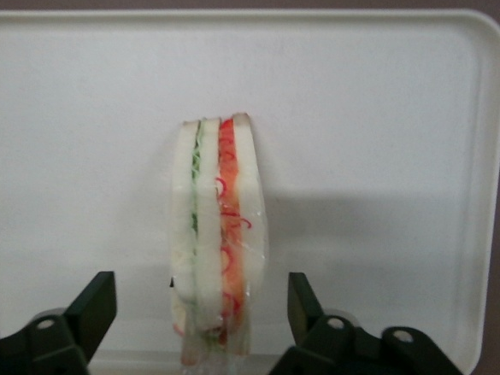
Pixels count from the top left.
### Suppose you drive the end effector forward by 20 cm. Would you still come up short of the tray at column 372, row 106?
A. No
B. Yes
A

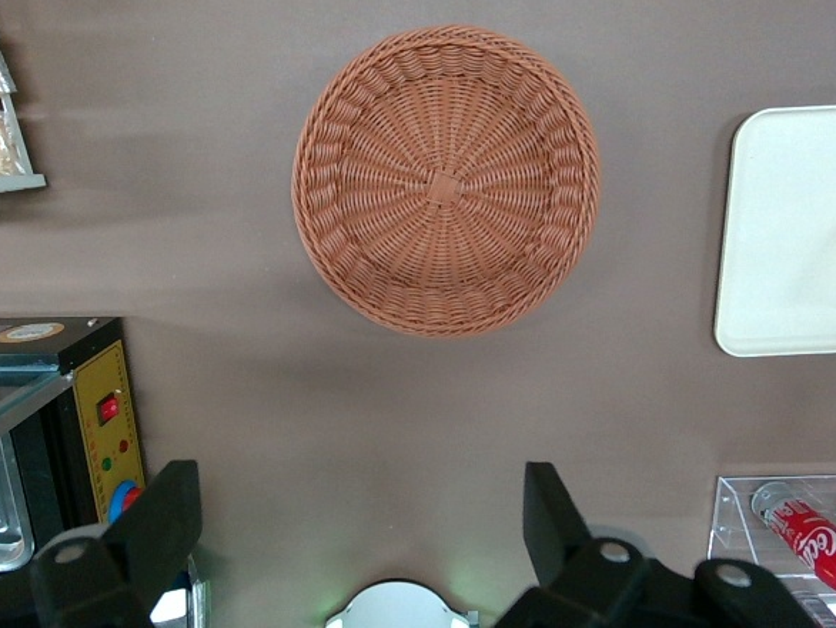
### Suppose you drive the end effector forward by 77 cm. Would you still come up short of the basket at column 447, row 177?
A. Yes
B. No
B

